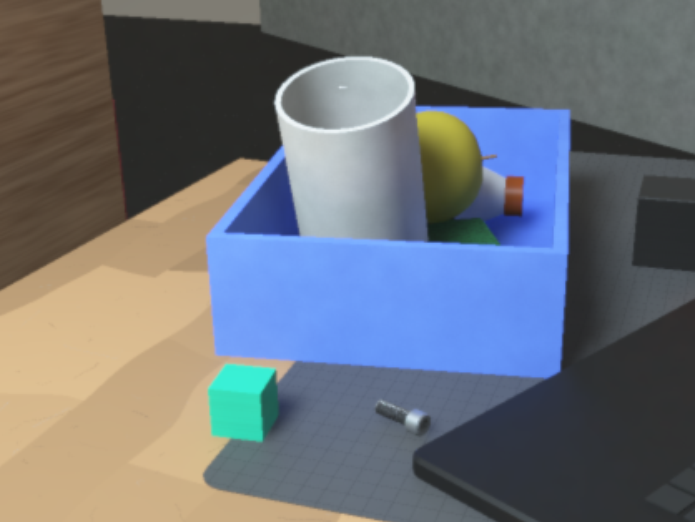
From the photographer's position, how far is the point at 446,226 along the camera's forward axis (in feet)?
2.447

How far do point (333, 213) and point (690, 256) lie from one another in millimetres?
261

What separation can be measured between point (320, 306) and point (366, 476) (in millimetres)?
126

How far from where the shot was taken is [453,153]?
71.0cm

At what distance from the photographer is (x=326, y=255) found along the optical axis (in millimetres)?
608

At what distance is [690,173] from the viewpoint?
3.081ft

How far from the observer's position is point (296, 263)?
2.011ft

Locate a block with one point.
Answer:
(675,223)

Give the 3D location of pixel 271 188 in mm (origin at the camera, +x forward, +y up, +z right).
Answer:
(727, 48, -50)

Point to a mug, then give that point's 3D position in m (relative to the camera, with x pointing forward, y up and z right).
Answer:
[358, 162], at (0.613, 0.055, 0.006)

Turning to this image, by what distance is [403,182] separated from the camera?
63.6 centimetres

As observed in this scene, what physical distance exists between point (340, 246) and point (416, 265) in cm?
4.3

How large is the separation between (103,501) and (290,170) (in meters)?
0.229

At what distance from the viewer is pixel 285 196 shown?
2.509 feet

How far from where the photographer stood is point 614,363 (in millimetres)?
600

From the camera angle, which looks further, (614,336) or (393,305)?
(614,336)

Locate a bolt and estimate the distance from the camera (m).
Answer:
[406, 418], 0.555 m

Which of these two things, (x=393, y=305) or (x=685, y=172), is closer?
(x=393, y=305)

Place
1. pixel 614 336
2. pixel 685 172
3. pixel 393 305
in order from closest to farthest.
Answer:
pixel 393 305 < pixel 614 336 < pixel 685 172

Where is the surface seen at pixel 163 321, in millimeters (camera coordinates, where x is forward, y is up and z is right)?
(692, -39, -117)
